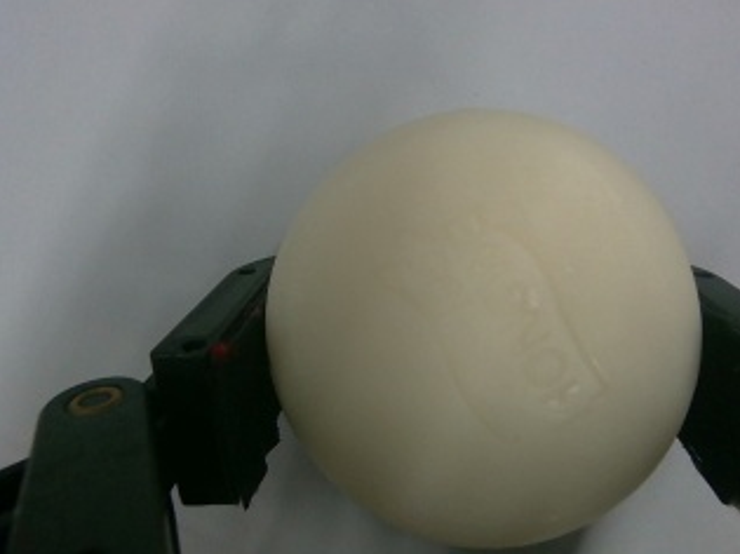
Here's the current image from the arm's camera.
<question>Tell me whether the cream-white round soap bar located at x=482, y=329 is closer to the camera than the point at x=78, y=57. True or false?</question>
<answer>True.</answer>
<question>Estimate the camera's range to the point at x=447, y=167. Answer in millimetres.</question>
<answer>About 66 millimetres.</answer>
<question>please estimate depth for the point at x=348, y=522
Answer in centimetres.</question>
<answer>I'd estimate 10.8 centimetres.</answer>
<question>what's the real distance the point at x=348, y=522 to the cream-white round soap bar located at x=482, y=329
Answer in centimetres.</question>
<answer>6.7 centimetres</answer>
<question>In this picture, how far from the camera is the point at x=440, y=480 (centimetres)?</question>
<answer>Close to 6.3 centimetres.</answer>
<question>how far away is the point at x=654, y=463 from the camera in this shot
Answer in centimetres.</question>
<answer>6.2 centimetres or so.</answer>
